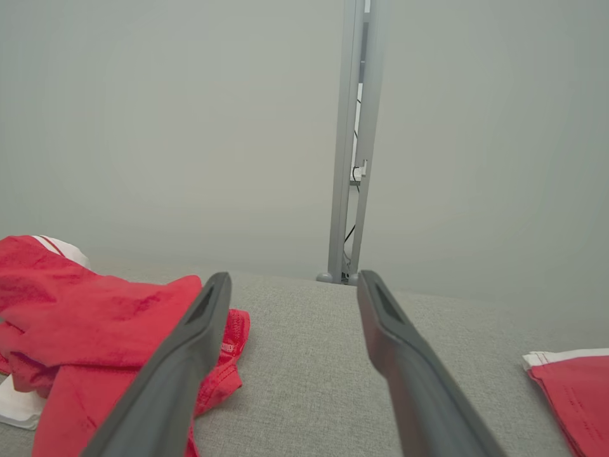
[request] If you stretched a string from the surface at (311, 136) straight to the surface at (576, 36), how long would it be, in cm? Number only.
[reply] 46.1
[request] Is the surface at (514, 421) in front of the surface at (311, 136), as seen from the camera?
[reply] Yes.
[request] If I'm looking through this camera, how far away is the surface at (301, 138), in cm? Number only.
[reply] 64.7
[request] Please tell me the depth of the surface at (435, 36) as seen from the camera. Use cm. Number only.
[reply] 56.3
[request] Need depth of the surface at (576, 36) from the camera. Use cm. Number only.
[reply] 52.7
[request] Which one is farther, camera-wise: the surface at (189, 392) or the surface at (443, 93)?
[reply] surface at (443, 93)
